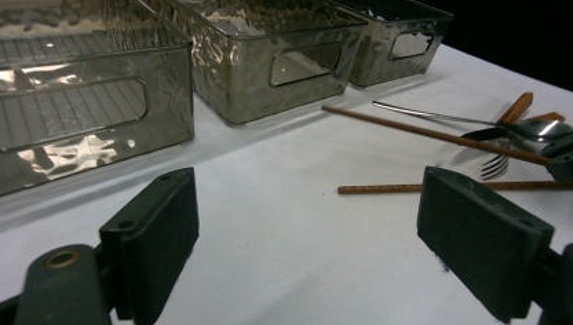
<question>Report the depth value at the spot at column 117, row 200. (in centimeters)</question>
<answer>18.1 cm, roughly.</answer>
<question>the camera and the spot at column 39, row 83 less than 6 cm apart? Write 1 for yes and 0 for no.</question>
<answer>0</answer>
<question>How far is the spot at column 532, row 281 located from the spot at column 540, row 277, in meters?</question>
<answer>Around 0.002 m.</answer>
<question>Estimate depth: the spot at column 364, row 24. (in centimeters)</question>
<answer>28.1 cm from the camera.</answer>
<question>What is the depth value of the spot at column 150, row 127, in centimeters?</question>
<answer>That's 20.2 cm.</answer>
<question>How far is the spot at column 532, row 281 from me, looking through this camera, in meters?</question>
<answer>The depth is 0.064 m.</answer>
